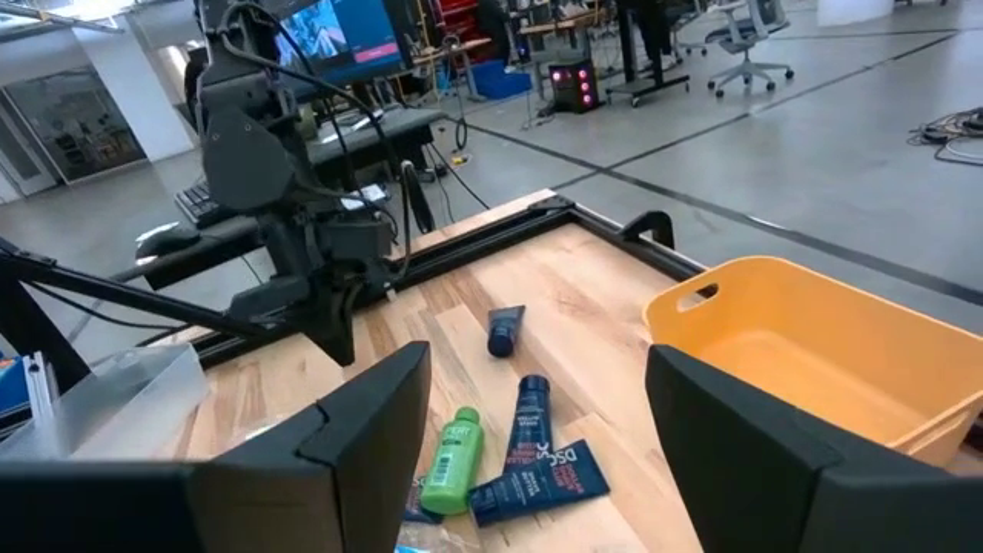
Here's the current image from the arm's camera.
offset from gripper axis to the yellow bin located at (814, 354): right 27 cm, down 16 cm
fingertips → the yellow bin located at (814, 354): 42 cm
